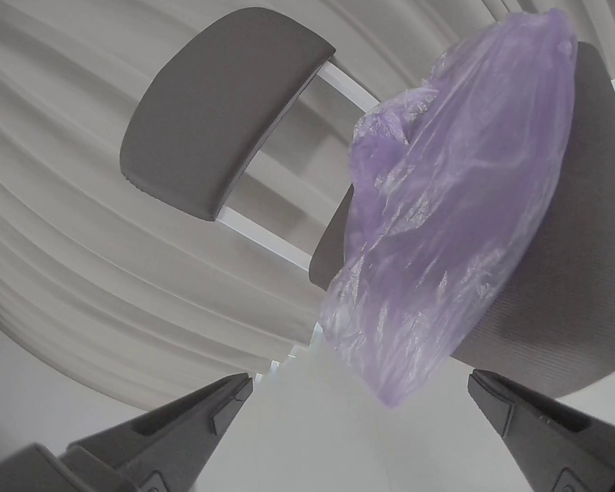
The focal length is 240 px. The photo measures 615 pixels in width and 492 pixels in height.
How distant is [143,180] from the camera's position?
32.4cm

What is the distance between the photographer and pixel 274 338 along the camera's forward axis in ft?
3.496

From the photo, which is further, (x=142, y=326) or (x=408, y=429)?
(x=142, y=326)

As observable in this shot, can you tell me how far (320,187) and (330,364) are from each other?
27.76 inches

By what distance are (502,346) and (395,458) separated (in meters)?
0.630

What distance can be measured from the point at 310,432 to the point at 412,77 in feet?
4.041

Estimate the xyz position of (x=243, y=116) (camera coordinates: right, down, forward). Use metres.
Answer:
(-0.106, -0.201, 0.348)

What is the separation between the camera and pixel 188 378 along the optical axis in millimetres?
1337

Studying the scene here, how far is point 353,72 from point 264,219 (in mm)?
428

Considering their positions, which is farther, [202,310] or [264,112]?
[202,310]

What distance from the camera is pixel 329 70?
0.414 metres

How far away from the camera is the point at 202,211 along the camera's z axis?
13.75 inches

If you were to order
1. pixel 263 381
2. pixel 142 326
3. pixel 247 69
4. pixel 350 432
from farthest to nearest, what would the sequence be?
pixel 263 381 → pixel 142 326 → pixel 350 432 → pixel 247 69

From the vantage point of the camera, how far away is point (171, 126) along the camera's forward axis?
32.4 centimetres

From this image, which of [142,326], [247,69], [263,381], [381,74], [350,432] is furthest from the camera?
[263,381]

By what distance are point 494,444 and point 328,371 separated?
67.4 cm

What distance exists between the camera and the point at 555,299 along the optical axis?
0.084m

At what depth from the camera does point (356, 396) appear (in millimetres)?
697

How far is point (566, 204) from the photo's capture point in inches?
3.80

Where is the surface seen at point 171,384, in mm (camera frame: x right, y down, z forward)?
(-978, 925, 1402)

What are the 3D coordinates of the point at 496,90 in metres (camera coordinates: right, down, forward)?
(0.159, -0.144, 0.144)

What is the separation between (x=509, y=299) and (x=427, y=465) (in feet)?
1.949

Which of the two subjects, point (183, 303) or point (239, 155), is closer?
point (239, 155)
